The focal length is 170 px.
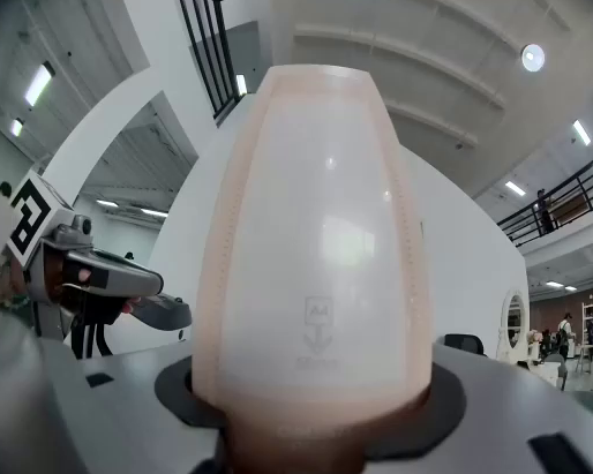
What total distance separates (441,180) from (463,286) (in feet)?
3.506

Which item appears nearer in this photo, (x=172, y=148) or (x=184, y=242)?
(x=184, y=242)

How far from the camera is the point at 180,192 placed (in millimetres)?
1380

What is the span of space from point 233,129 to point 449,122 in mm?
4938

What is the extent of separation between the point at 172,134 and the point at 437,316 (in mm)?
2658

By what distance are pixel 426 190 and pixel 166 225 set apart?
2.275 metres

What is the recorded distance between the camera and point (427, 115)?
126.08 inches

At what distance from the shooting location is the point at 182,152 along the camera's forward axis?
1.520 meters

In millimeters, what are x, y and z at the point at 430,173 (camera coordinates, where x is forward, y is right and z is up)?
(1444, 1343, 670)

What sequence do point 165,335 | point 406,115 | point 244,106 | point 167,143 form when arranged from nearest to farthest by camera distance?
point 165,335 → point 167,143 → point 244,106 → point 406,115

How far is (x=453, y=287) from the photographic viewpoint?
1.037 metres

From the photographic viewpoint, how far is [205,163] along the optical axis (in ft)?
4.886

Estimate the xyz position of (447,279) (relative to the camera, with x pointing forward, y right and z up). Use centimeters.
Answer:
(106.3, 117.3, -31.9)

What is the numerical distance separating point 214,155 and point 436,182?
2.171 m

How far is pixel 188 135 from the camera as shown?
52.18 inches

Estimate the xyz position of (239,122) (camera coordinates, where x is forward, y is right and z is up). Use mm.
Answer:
(1699, -628, 1240)

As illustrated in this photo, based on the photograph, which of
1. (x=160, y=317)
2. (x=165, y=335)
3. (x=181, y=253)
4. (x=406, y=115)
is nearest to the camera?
(x=160, y=317)

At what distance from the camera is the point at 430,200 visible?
1.323 m

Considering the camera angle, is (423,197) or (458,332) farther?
(423,197)

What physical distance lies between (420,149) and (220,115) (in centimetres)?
450.7

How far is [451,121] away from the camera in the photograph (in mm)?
2981

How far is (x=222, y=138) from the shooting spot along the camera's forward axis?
1.608 meters

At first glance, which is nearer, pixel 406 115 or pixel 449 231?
pixel 449 231
